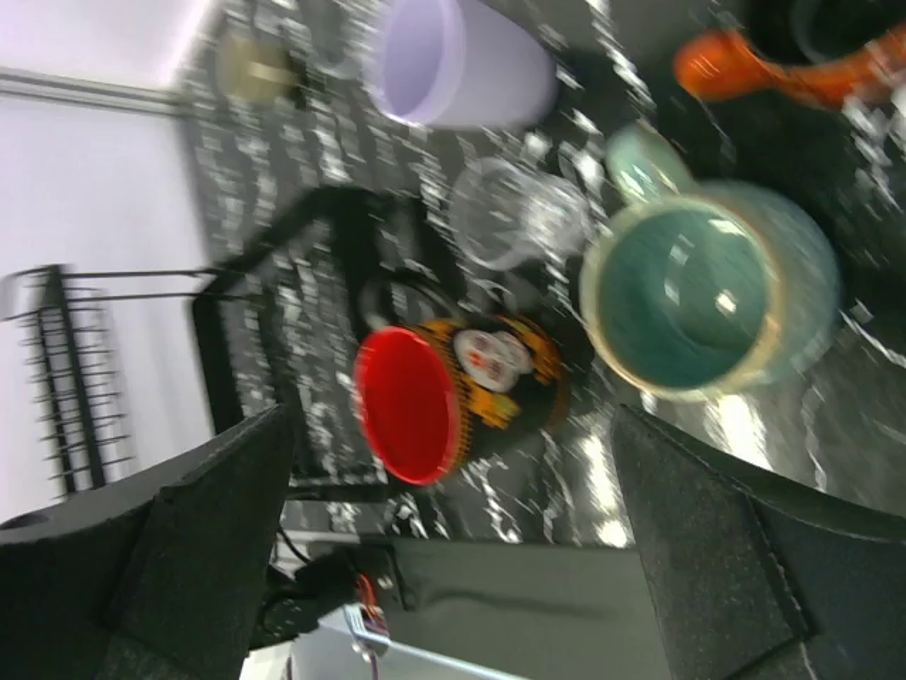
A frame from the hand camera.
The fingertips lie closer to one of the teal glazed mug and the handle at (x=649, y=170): the handle.
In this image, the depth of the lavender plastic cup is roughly 11.7 in.
